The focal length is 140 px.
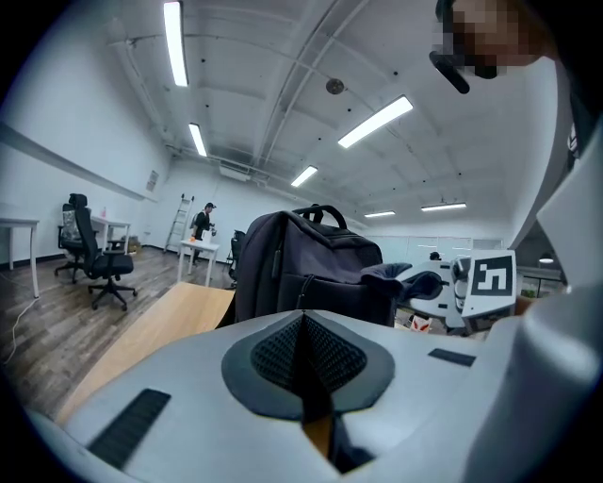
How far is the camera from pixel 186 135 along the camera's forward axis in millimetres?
2557

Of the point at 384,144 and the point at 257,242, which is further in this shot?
the point at 384,144

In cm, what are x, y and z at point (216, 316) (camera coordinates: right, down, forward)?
(-33.8, 29.8, 47.6)

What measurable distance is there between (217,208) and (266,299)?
470.0 centimetres

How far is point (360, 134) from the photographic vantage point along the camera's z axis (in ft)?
5.49

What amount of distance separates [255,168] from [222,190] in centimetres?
131.4

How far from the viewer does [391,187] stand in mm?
4023

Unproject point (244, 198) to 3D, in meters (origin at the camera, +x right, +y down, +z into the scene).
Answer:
(-1.845, -1.369, 4.303)

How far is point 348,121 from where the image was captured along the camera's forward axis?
86.81 inches

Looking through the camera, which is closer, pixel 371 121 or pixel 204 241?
pixel 371 121

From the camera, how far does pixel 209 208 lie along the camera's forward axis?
127.76 inches

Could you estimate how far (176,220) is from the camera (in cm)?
342.0

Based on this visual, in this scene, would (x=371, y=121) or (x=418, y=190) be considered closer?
(x=371, y=121)

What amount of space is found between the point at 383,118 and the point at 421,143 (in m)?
1.73

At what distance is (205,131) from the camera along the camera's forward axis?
2628mm

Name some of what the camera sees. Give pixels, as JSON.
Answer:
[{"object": "backpack", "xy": [301, 268]}]

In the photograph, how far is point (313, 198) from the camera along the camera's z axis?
5.03 meters

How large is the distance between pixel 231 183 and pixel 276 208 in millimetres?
1707
